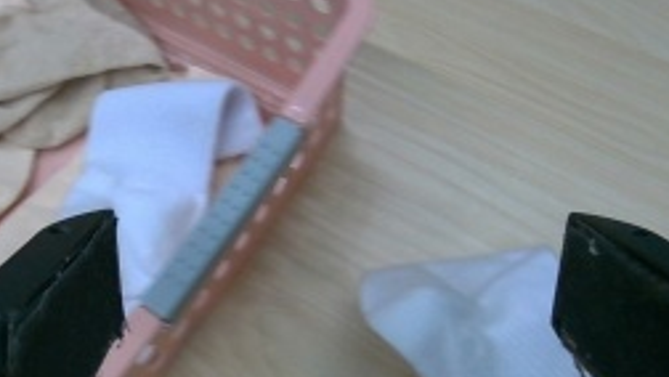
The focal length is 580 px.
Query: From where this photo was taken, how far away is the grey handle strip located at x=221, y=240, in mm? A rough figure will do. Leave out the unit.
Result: 183
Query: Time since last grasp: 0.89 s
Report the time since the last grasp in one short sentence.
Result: The time since the last grasp is 0.89 s.
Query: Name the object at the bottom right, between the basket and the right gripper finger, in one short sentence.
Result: It is a piece of white fabric.
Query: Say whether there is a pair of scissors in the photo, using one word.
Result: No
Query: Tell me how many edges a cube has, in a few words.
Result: Twelve edges
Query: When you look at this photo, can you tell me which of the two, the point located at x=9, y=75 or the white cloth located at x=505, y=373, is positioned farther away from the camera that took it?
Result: point located at x=9, y=75
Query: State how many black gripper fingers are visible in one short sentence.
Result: There are two black gripper fingers visible.
